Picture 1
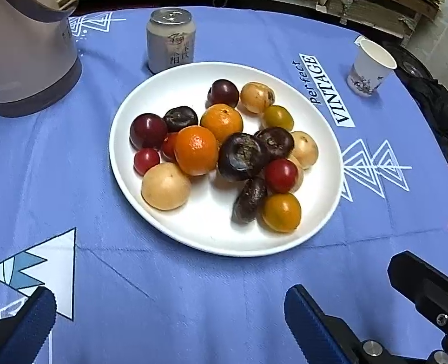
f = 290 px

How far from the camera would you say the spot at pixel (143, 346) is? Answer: 8.3in
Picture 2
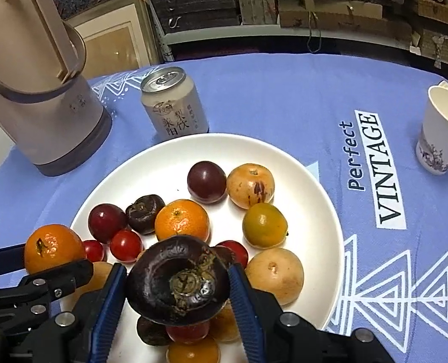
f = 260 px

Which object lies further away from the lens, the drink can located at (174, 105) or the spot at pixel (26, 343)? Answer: the drink can located at (174, 105)
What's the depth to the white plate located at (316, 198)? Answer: 8.5in
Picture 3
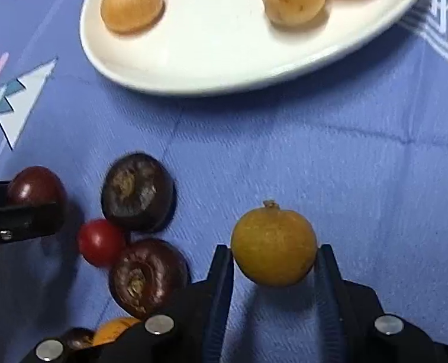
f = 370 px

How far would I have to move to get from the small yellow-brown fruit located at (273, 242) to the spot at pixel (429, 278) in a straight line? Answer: 3.2in
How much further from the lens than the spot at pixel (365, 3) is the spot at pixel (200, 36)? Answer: 1.5in
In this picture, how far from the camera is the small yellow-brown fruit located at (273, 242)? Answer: 4.3in
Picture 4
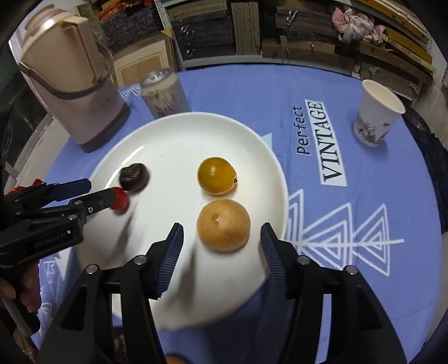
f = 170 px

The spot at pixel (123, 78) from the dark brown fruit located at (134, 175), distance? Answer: 53.2in
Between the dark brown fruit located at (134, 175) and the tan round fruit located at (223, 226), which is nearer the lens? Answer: the tan round fruit
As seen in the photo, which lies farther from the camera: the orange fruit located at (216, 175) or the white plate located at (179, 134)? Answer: the white plate
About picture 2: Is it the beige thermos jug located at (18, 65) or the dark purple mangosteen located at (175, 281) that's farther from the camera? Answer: the beige thermos jug
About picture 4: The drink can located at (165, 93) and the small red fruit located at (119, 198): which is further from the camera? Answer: the drink can
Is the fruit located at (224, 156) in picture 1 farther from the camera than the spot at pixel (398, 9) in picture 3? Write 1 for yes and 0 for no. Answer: 1
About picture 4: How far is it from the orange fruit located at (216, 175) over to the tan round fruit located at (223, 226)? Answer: 1.9in
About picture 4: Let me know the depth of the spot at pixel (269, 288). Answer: 5.2in
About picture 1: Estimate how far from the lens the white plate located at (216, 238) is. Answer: 10.3in
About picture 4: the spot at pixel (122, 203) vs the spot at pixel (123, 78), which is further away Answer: the spot at pixel (123, 78)
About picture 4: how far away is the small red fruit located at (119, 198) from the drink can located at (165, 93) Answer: 6.1in
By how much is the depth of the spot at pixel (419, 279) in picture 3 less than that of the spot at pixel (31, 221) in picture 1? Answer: 4.2in
